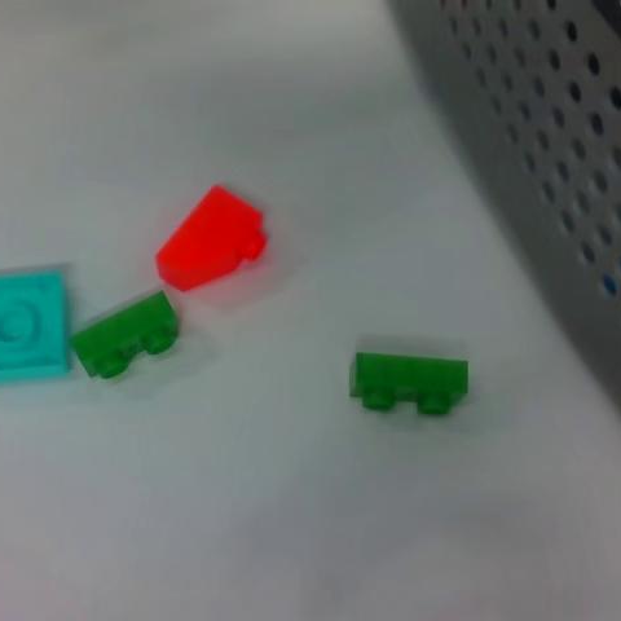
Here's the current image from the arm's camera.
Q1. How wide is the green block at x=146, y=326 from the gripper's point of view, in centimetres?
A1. 1.4 cm

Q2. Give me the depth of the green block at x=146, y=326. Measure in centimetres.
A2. 23.3 cm

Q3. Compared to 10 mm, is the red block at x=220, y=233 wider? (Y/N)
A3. Y

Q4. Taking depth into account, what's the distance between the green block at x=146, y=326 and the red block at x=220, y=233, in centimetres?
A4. 3.7 cm

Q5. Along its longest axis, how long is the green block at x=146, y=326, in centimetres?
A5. 3.1 cm

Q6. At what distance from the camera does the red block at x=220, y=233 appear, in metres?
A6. 0.242 m

